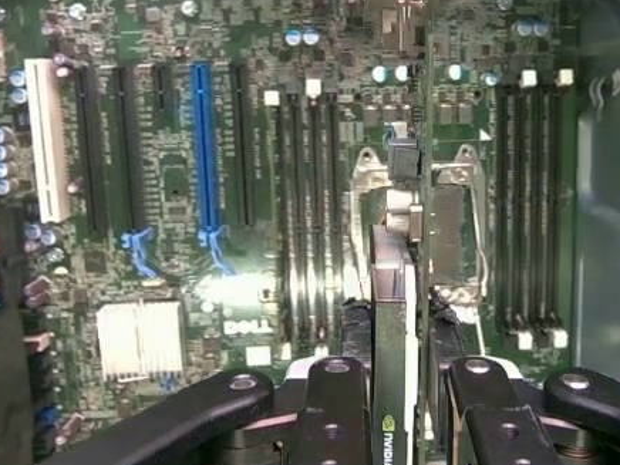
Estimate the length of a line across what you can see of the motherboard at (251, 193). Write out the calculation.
Physical span: about 30.5 cm
Edges: (27, 214), (575, 164)
Span in pixels = sqrt((575 - 27)^2 + (214 - 164)^2) = 550 px
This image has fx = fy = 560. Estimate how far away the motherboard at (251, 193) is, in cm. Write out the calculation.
Distance from the camera = focal length * physical span / span in pixels = 560 * 30.5 / 550 = 31.1 cm
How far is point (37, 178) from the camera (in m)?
0.29
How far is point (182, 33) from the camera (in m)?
0.30
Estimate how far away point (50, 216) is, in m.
0.29
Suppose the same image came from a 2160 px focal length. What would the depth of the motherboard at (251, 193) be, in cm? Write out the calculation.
Distance from the camera = focal length * physical span / span in pixels = 2160 * 30.5 / 550 = 119.8 cm
